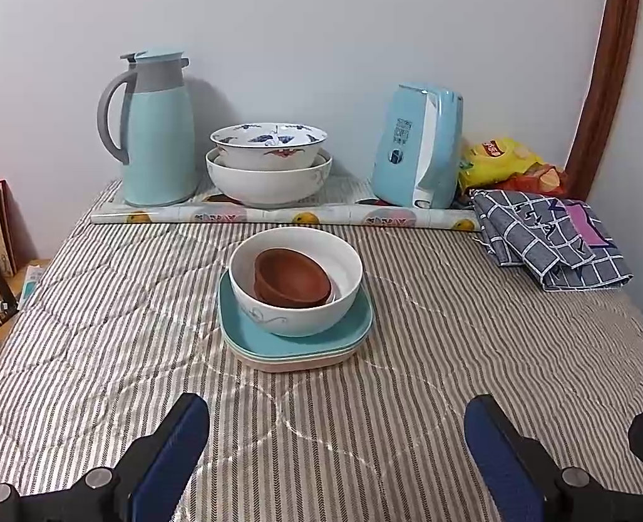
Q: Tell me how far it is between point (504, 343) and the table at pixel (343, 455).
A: ~232 mm
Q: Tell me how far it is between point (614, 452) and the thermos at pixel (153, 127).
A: ~704 mm
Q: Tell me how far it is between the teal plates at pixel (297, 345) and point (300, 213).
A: ~245 mm
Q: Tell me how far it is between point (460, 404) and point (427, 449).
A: ~59 mm
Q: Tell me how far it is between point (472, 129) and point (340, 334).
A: ~561 mm
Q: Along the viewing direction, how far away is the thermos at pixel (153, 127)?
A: Around 500 mm.
